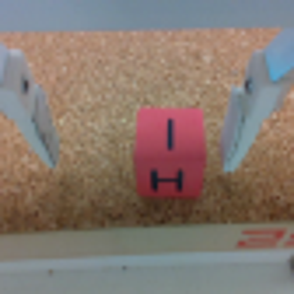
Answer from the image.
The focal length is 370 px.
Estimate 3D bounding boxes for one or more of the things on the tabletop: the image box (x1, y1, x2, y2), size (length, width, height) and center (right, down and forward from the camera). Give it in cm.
1. red letter cube: [133, 108, 206, 196]; [3.6, 3.5, 3.6]; [1.2, 0.5, 19.8] cm

